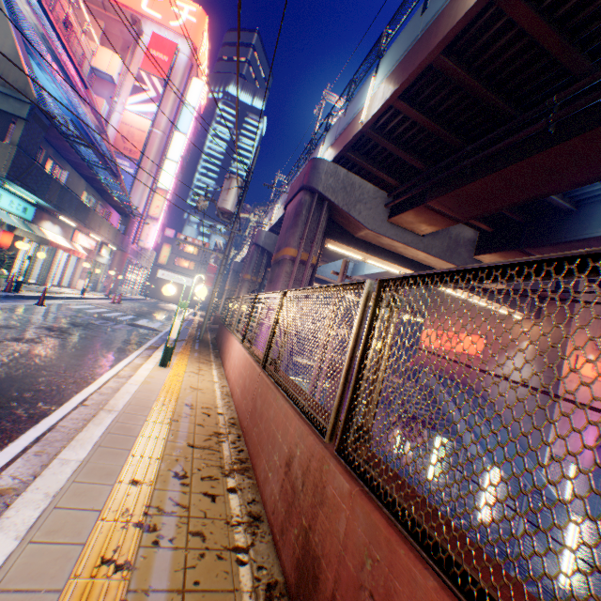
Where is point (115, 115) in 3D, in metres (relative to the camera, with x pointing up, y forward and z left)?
(18.93, 30.83, 19.03)

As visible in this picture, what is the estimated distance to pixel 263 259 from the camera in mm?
26875

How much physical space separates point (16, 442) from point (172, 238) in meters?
58.0

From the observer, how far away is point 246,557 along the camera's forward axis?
2314 mm

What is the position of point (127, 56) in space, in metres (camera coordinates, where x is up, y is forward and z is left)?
(25.28, 31.17, 17.97)

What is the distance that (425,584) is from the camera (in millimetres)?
1160

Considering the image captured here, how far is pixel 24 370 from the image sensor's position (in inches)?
209

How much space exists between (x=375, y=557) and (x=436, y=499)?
47.1ft

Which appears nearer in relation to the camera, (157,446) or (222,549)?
(222,549)

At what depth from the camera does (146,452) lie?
133 inches

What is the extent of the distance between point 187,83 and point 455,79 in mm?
35952

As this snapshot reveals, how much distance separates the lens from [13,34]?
11055 mm

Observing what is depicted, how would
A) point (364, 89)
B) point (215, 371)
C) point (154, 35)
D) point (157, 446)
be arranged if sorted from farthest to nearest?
point (154, 35) > point (364, 89) > point (215, 371) > point (157, 446)

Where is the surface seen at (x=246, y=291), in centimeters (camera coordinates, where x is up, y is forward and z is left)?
(79, 2650, 476)

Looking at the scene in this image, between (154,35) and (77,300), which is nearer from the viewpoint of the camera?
(77,300)

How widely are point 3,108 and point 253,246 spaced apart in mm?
17853

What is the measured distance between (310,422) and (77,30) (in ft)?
116

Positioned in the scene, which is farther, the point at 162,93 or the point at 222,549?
the point at 162,93

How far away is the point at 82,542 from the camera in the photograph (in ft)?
6.75

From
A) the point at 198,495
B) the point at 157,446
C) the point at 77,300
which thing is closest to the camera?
the point at 198,495

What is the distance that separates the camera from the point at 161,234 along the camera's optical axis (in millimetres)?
44344

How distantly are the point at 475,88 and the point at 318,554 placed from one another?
417 inches

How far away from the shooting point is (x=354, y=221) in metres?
13.9
